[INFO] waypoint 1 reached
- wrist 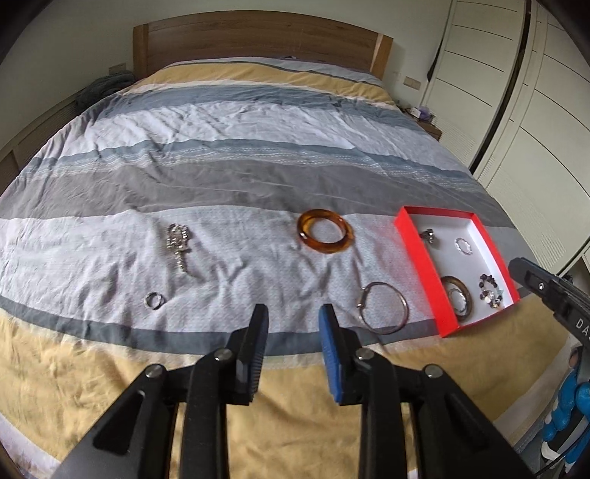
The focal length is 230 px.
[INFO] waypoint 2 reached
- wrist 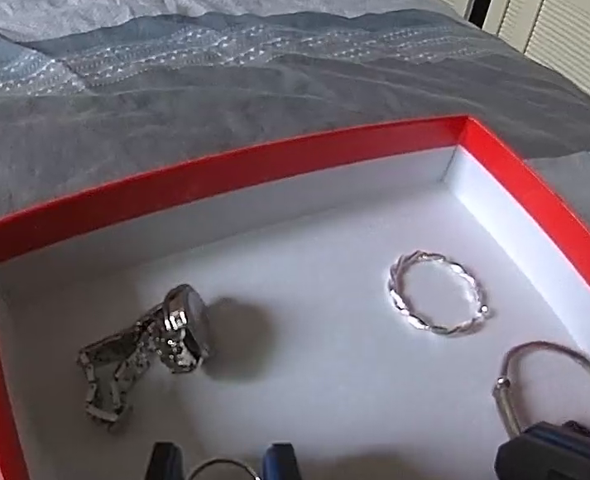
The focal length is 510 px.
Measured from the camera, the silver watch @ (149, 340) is 14.4 centimetres away.
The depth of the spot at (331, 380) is 15.5 centimetres.
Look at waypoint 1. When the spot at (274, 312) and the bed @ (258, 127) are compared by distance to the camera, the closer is the spot at (274, 312).
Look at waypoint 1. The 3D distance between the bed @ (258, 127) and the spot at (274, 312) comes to 49.6 centimetres.
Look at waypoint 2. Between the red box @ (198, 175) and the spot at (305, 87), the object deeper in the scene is the spot at (305, 87).
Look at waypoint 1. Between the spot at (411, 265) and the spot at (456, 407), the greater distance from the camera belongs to the spot at (411, 265).
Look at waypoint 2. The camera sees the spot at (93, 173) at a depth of 20.7 centimetres.
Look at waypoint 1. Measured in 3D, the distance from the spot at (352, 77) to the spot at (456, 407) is 155.6 centimetres.
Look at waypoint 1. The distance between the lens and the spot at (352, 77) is 114.9 centimetres.
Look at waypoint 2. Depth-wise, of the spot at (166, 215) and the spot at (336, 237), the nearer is the spot at (166, 215).
